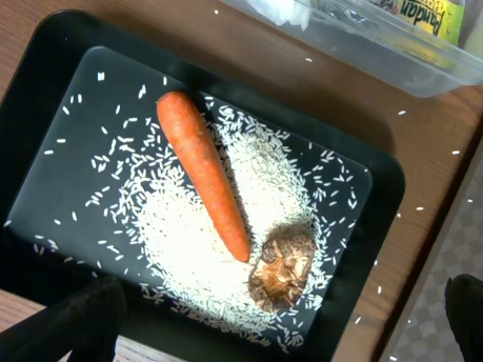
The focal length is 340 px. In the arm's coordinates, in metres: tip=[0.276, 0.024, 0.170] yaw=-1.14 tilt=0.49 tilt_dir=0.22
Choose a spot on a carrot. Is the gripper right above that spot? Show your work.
Carrot: pixel (182, 124)
Where the gripper would land: (259, 219)
Offset right in the picture ≈ -0.056 m
Offset up in the picture ≈ 0.070 m
Picture right, in the arm's axes = (cos(yaw), sin(yaw)) = (cos(-1.14), sin(-1.14)) = (0.418, -0.909)
Picture up, in the arm's axes = (-sin(yaw), cos(yaw)) = (0.909, 0.418)
Move = offset right · picture right + offset up · picture up = -0.056 · (0.418, -0.909) + 0.070 · (0.909, 0.418) = (0.040, 0.080) m
Goal = tip + move = (0.276, 0.024) + (0.040, 0.080) = (0.316, 0.104) m
Distance to move = √(0.040² + 0.080²) = 0.089 m
Lined up (within 0.02 m)? 0.089 ≥ 0.02, so no
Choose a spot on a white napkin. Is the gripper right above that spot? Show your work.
White napkin: pixel (276, 5)
Where the gripper would land: (259, 219)
Offset right in the picture ≈ 0.008 m
Offset up in the picture ≈ 0.157 m
Picture right, in the arm's axes = (cos(yaw), sin(yaw)) = (cos(-1.14), sin(-1.14)) = (0.418, -0.909)
Picture up, in the arm's axes = (-sin(yaw), cos(yaw)) = (0.909, 0.418)
Move = offset right · picture right + offset up · picture up = 0.008 · (0.418, -0.909) + 0.157 · (0.909, 0.418) = (0.146, 0.058) m
Goal = tip + move = (0.276, 0.024) + (0.146, 0.058) = (0.422, 0.082) m
Distance to move = √(0.146² + 0.058²) = 0.157 m
Lined up (within 0.02 m)? 0.157 ≥ 0.02, so no
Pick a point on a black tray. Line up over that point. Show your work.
Black tray: pixel (14, 177)
Where the gripper would land: (259, 219)
Offset right in the picture ≈ -0.180 m
Offset up in the picture ≈ 0.031 m
Picture right, in the arm's axes = (cos(yaw), sin(yaw)) = (cos(-1.14), sin(-1.14)) = (0.418, -0.909)
Picture up, in the arm's axes = (-sin(yaw), cos(yaw)) = (0.909, 0.418)
Move = offset right · picture right + offset up · picture up = -0.180 · (0.418, -0.909) + 0.031 · (0.909, 0.418) = (-0.047, 0.177) m
Goal = tip + move = (0.276, 0.024) + (-0.047, 0.177) = (0.229, 0.201) m
Distance to move = √((-0.047)² + 0.177²) = 0.183 m
Lined up before moving (within 0.02 m)? 0.183 ≥ 0.02, so no
